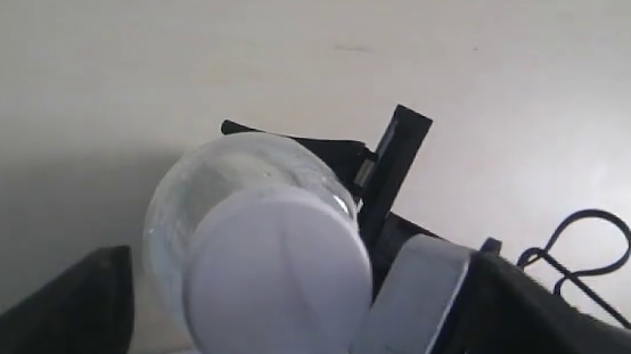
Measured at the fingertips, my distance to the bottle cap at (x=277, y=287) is 0.7cm.
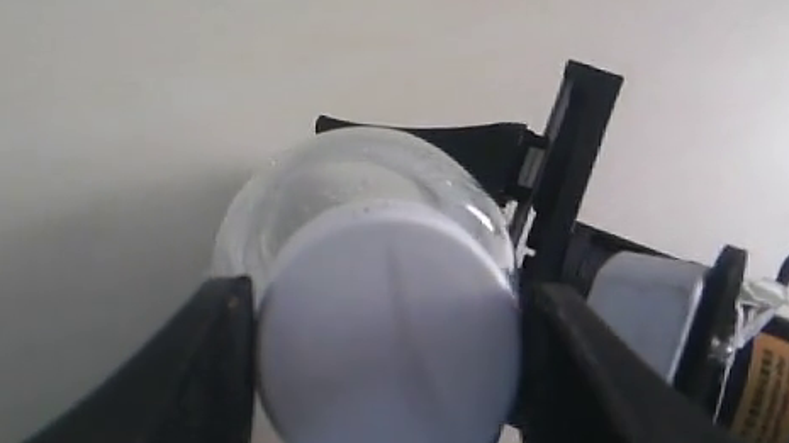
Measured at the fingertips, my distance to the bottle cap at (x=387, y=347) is 1.8cm.
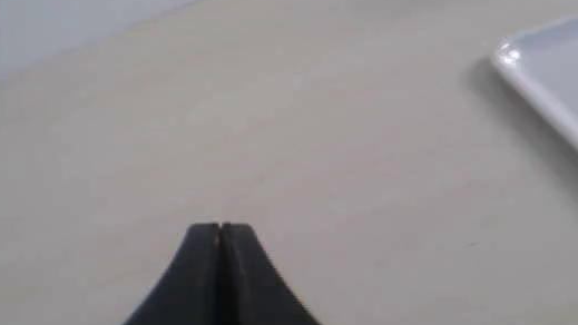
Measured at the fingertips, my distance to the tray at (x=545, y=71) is 32.2cm.
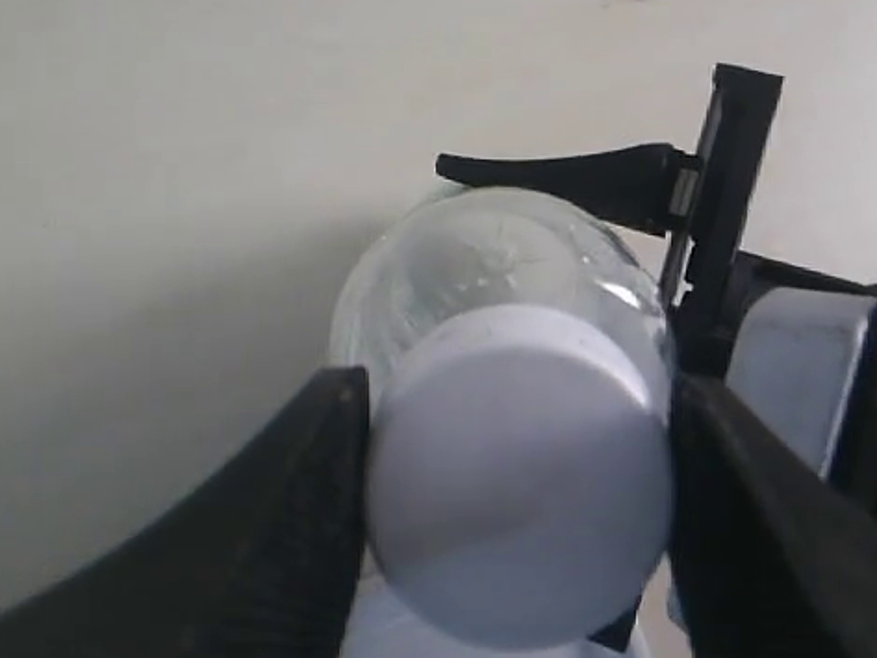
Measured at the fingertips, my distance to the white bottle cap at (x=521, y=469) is 2.1cm.
